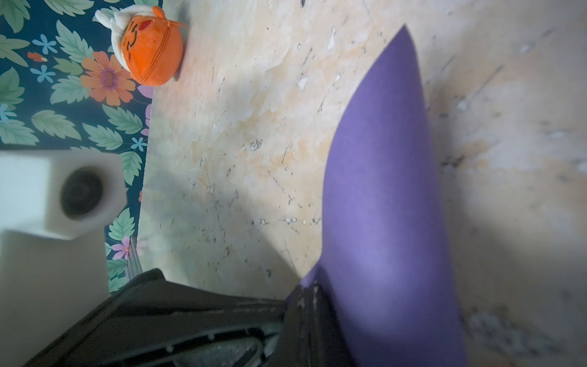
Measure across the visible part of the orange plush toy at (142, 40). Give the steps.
True span ≈ 8.9 cm
Edge pixels: (115, 54), (178, 22)
Span in pixels = √((178 - 115)² + (54 - 22)²) = 71 px
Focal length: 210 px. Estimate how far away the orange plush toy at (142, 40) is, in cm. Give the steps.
Distance = focal length · true span / span in pixels = 210 · 8.9 / 71 = 26.3 cm
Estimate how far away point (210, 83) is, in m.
0.199
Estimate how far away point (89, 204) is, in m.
0.088
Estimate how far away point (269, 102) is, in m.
0.131
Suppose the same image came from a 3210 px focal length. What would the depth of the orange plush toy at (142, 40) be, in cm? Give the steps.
Distance = focal length · true span / span in pixels = 3210 · 8.9 / 71 = 402.4 cm
